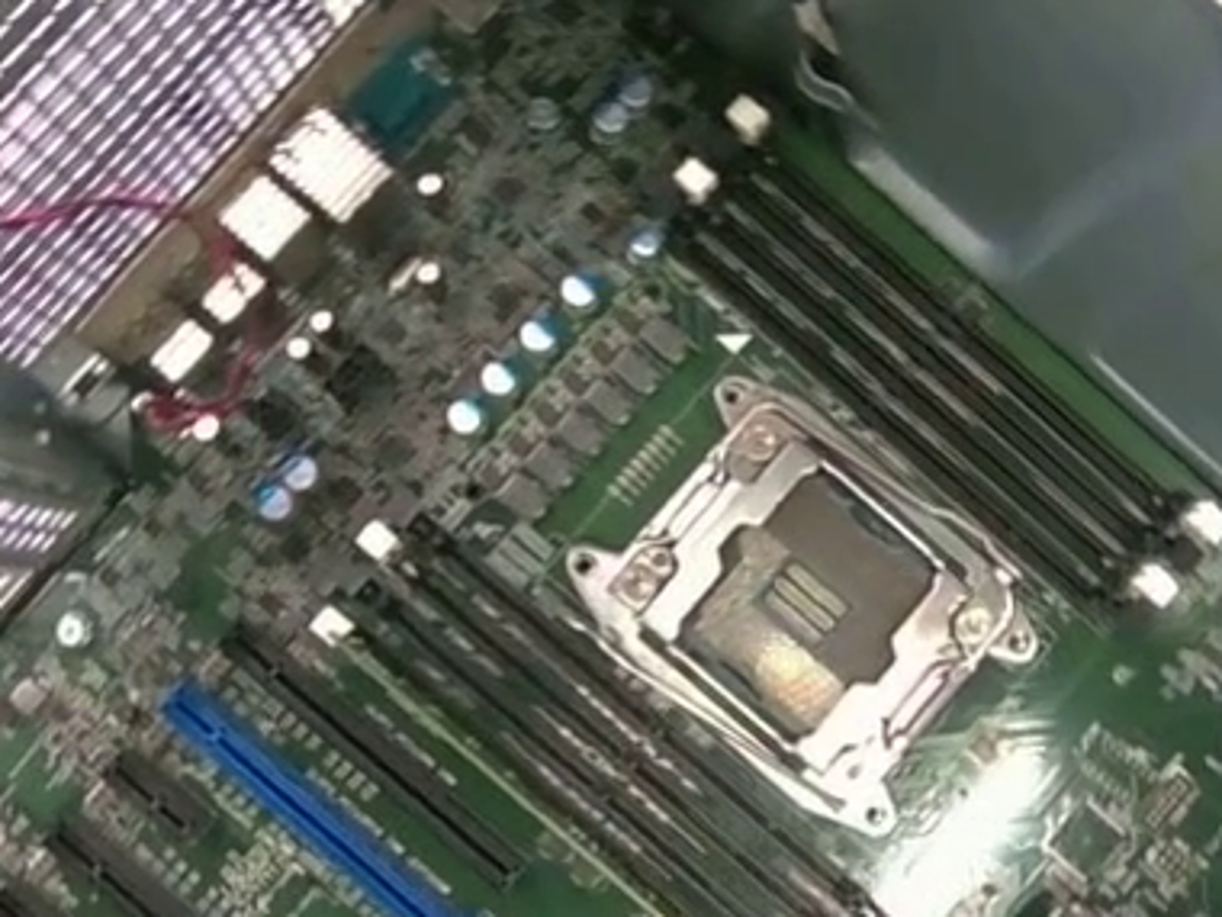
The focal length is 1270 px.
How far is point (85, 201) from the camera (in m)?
0.24
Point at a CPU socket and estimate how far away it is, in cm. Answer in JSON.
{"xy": [811, 609], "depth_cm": 31.4}
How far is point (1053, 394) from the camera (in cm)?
31.8
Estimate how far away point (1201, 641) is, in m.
0.32
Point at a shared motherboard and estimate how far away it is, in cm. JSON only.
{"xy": [631, 593], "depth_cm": 30.9}
